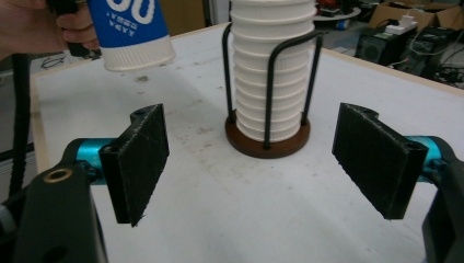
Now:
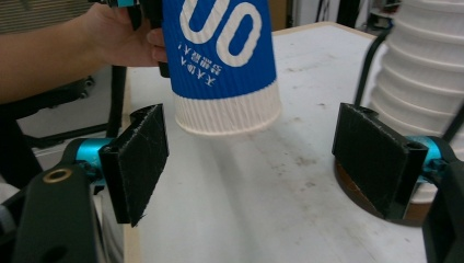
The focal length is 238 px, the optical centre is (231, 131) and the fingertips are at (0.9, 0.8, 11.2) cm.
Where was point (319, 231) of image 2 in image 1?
[211, 175]
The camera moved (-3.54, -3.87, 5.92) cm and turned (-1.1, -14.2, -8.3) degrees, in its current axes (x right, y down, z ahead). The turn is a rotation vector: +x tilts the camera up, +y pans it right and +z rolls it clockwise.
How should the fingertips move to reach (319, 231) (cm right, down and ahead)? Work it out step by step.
Match in image 1: (211, 175)
Lens distortion: small
With the camera's turn undone = (211, 175) rotated by (1.1, 14.2, 8.3) degrees = (264, 172)
Disparity in y = 172 - 231 = -59 px
Pixels from centre = 172 - 131 = 41 px
Depth = (focal length × move down - pixels from centre × move ahead) / disparity = (238 × (-3.87) - 41 × 5.92) / (-59) = (-921.06 - 242.72) / (-59) = -1163.78 / (-59) = 19.7 cm
Right of the camera = (x - centre x) × depth / focal length = (319 - 231) × 19.7 / 238 = 7.3 cm
Down from the camera = (y - centre y) × depth / focal length = (231 - 131) × 19.7 / 238 = 8.3 cm
From the fingertips = (right, down, depth) - fingertips = (7.3, 8.3, 19.7) - (0.9, 0.8, 11.2) = (6.4, 7.5, 8.5) cm
Between the fingers? no
